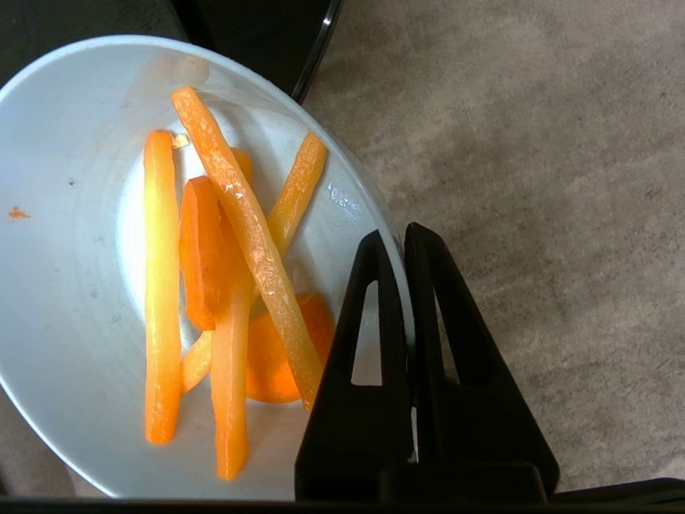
Question: Check whether the distance from the camera to the dish near (55, 286) is below 40 centimetres. Answer in JSON.
Answer: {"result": true}

Question: For this image, determine the depth of the spot at (103, 72). Use centimeters. Answer in JSON.
Answer: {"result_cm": 11.5}

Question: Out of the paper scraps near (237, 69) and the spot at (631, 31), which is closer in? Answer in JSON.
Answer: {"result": null}

Question: Please give distance of the spot at (568, 92) from the scraps near (226, 286). Use centimeters. Answer in JSON.
Answer: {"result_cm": 67.4}

